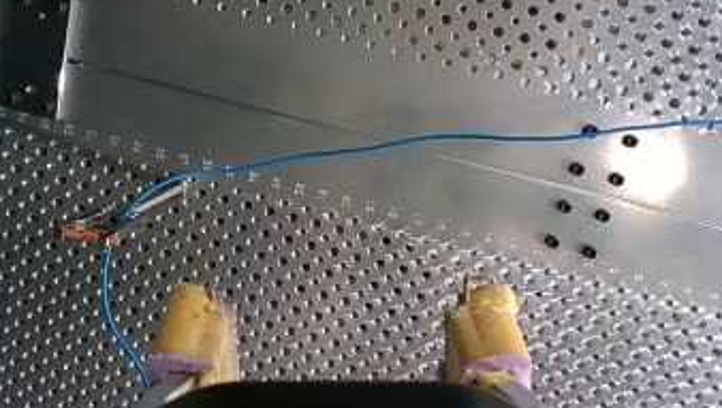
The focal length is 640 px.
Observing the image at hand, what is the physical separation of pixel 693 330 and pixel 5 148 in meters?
0.59

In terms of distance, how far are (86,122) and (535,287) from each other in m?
0.39

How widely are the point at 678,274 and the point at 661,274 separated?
0.01 metres

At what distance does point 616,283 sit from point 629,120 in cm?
12.9

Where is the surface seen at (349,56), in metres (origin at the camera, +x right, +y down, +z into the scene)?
(-0.009, -0.114, 0.502)

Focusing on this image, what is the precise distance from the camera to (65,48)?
0.51 metres

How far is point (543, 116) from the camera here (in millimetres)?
501

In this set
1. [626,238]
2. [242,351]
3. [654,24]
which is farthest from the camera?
[242,351]

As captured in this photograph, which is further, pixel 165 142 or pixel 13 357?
pixel 13 357

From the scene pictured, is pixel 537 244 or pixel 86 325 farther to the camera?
pixel 86 325

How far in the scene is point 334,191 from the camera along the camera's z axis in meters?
0.53

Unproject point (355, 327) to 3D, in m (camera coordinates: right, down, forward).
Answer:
(-0.005, 0.106, 0.548)

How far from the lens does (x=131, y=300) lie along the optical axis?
55.7 centimetres

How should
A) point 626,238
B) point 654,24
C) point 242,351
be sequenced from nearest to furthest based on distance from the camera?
point 654,24
point 626,238
point 242,351

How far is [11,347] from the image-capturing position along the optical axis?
1.886 ft

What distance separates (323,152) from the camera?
509 millimetres

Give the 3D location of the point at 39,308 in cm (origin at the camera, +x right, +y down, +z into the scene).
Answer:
(-28.8, 9.4, 56.5)

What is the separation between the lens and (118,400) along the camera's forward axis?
578mm

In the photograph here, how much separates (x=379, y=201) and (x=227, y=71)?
0.525 ft

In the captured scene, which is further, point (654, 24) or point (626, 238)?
point (626, 238)

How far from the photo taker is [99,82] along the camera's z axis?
1.703ft

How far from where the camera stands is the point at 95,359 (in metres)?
0.57

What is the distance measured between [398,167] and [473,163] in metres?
0.06
